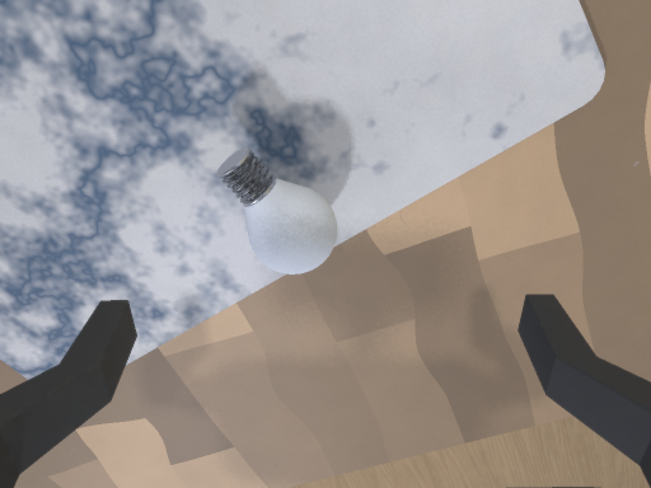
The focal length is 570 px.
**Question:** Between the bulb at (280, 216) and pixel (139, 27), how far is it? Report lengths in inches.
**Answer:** 2.8 inches.

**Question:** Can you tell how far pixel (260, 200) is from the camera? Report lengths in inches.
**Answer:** 7.3 inches.

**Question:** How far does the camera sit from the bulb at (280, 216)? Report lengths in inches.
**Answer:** 7.2 inches.

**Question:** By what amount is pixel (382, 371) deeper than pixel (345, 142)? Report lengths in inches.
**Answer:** 2.5 inches.

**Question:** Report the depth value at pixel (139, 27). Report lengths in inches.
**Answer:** 6.9 inches.

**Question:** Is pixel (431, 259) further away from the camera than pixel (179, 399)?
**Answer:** No.

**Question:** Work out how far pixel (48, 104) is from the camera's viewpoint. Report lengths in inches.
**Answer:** 7.4 inches.

